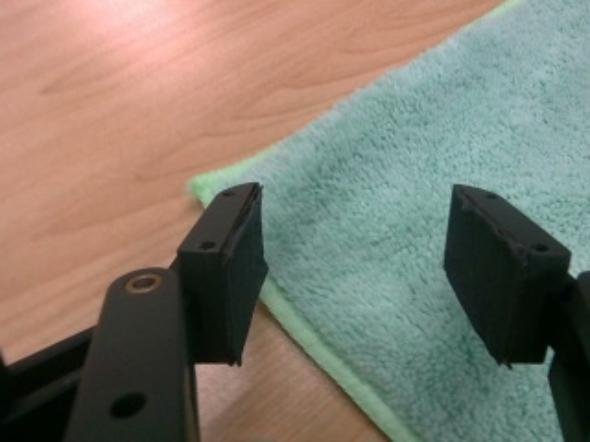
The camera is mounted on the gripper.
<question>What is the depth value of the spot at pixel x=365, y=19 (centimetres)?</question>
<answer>16.9</answer>
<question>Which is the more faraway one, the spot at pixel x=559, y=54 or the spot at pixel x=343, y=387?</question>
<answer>spot at pixel x=559, y=54</answer>
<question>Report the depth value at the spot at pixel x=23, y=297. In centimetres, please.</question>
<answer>12.4</answer>
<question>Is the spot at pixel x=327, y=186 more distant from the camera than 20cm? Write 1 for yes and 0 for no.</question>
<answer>0</answer>
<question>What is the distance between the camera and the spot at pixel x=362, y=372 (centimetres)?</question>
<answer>10.9</answer>
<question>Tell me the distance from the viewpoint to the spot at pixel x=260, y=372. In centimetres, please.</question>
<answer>11.2</answer>
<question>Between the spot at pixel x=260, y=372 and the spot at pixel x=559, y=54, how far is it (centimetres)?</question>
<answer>16.7</answer>
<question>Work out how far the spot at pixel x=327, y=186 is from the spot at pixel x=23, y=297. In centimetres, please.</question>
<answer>9.5</answer>
